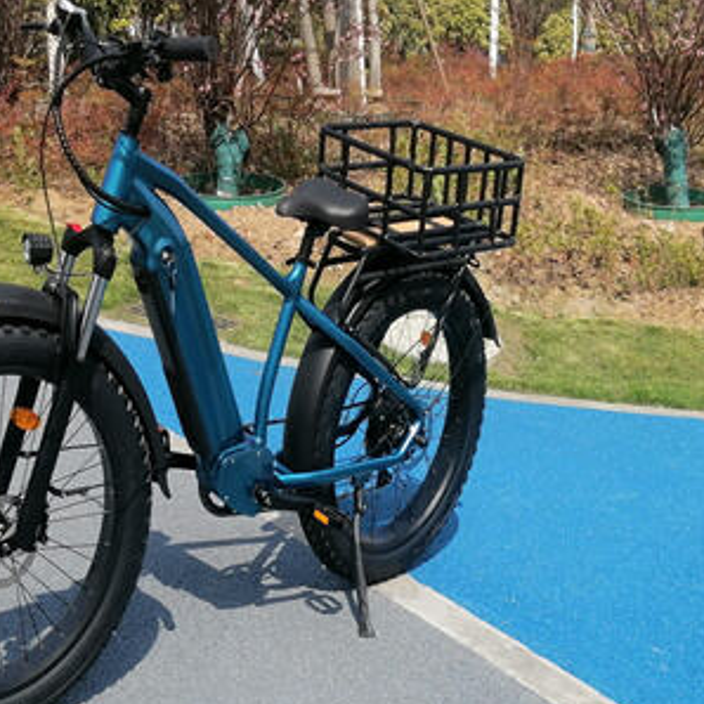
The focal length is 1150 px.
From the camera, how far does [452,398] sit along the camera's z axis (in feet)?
12.6

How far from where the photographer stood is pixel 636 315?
7.21 m

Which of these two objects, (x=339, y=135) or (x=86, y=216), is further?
(x=86, y=216)

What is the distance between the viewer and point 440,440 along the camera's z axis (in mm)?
3866

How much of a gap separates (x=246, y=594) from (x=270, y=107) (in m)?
6.67

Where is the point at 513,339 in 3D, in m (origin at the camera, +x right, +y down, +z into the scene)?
(0.90, -0.07, 6.43)

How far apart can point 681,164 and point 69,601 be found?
755cm

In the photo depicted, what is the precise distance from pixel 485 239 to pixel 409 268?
28 centimetres

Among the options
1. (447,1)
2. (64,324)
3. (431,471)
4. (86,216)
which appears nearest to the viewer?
(64,324)

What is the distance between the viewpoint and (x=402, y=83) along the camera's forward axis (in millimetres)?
16509

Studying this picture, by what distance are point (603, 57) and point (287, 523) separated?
1372cm

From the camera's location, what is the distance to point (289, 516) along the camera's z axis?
4.00 meters

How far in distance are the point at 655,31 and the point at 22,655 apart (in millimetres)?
8158

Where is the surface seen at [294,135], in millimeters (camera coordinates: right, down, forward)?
(-503, -1878, 10003)

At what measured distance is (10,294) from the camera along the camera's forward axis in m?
2.49

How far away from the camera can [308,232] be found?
3.11 m

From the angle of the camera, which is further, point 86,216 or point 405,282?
point 86,216

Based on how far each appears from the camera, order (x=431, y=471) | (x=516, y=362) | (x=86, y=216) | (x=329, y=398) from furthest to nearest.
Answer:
1. (x=86, y=216)
2. (x=516, y=362)
3. (x=431, y=471)
4. (x=329, y=398)

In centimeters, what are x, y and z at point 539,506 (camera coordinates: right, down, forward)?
(68, 56, 419)

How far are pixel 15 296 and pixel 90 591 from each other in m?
0.77

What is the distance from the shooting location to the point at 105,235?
2.62m

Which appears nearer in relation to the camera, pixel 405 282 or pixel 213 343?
pixel 213 343

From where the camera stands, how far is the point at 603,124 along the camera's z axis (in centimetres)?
1173
